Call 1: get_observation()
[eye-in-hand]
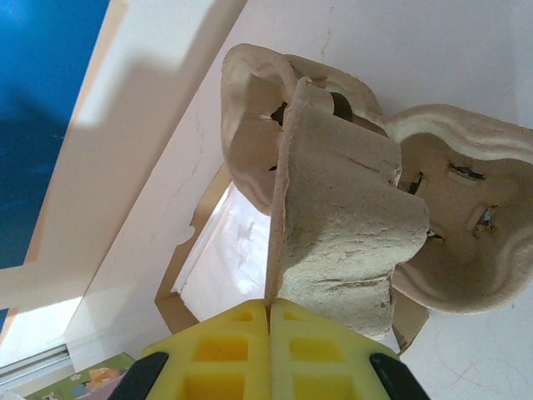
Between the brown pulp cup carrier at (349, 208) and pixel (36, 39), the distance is 313 mm.
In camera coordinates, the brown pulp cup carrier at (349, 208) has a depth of 106 mm.
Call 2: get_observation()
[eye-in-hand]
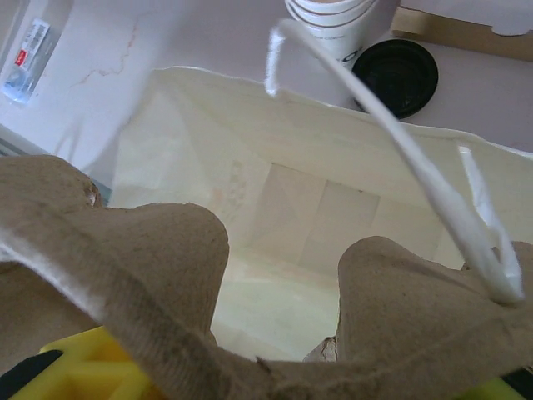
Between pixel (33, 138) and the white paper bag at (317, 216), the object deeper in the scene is pixel (33, 138).
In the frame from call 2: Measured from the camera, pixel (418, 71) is 355 mm away.
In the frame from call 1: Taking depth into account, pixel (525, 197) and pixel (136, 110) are 380 mm apart.
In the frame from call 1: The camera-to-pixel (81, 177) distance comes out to 420 mm.
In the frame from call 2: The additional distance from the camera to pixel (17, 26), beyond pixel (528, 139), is 170 mm.
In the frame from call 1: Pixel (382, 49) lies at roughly 264 mm from the camera.
